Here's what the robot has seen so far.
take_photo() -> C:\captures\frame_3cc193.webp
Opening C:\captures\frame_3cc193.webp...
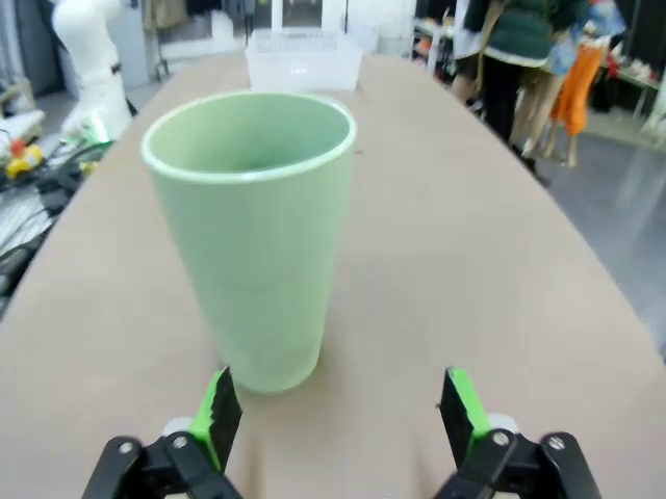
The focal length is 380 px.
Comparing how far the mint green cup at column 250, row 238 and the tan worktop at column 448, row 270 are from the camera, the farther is the tan worktop.
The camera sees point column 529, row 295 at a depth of 30cm.
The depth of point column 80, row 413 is 20cm.
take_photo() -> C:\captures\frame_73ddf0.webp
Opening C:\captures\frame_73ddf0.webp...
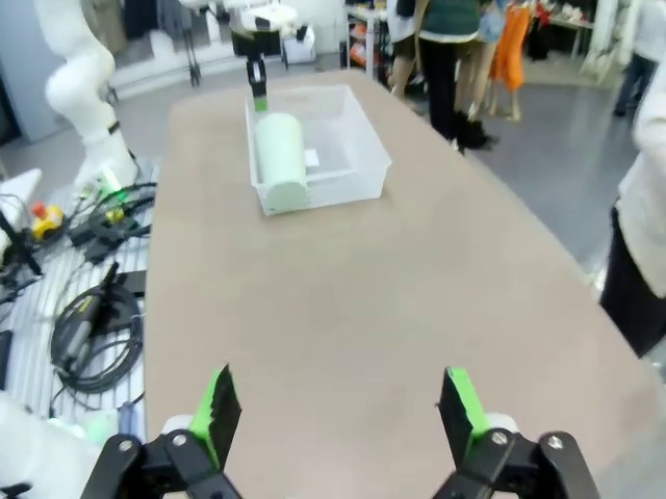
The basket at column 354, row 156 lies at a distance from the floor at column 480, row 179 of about 24cm.
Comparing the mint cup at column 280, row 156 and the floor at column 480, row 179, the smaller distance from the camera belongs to the mint cup.
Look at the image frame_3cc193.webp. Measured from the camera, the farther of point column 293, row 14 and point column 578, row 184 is point column 293, row 14.
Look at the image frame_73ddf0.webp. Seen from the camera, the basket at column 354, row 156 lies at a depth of 70cm.
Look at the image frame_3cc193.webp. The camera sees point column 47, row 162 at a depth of 65cm.
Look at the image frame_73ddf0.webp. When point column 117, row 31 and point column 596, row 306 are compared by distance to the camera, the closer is point column 596, row 306.
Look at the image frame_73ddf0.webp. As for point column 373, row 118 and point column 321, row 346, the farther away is point column 373, row 118.
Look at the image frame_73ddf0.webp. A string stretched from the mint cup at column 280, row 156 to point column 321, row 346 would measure 29cm.
